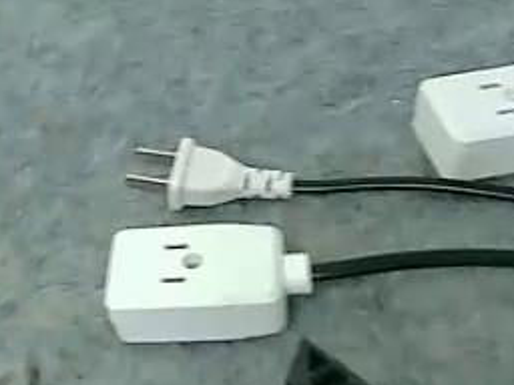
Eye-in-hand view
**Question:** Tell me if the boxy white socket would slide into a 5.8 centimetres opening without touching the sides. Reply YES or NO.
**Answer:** YES

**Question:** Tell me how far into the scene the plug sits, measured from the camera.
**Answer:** About 29.8 centimetres

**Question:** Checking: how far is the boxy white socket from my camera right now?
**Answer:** About 25.5 centimetres

